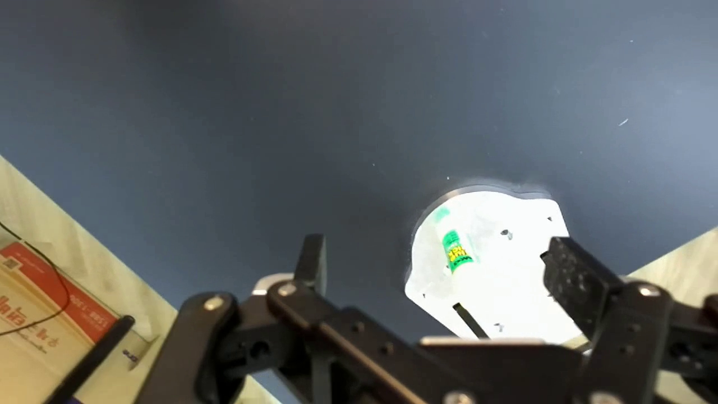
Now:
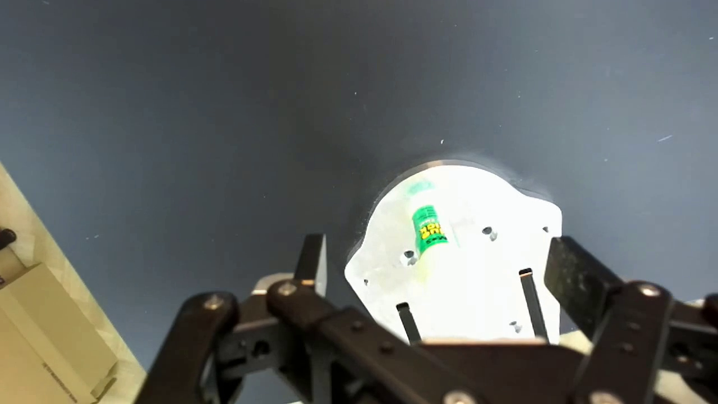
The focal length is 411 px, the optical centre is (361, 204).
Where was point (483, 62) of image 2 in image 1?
[460, 114]
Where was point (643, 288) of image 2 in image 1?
on the gripper
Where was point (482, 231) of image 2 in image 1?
[501, 233]
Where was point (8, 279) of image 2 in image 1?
[137, 356]
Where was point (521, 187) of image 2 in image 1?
[520, 192]
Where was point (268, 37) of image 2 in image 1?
[301, 146]
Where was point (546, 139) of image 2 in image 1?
[528, 152]
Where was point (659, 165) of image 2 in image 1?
[627, 144]
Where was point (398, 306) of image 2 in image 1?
[454, 307]
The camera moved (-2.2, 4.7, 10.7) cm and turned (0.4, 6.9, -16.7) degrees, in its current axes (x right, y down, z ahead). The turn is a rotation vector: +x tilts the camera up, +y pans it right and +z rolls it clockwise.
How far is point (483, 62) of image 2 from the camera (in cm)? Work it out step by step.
Same point in image 1: (460, 114)
Lens distortion: small
Without the rotation = (460, 114) rotated by (-0.4, -6.9, 16.7) degrees = (430, 143)
Parallax in y = 143 - 62 = 81 px
Pixels from centre = 143 - 204 = -61 px
Depth = (focal length * move down - pixels from centre * move ahead) / parallax = (411 * 4.7 - (-61) * 10.7) / 81 = (1931.7 - (-652.7)) / 81 = 2584.4 / 81 = 31.9 cm
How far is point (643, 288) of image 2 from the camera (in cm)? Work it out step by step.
Same point in image 1: it moves with the camera, so can't triangulate
Estimated depth: about 11.7 cm
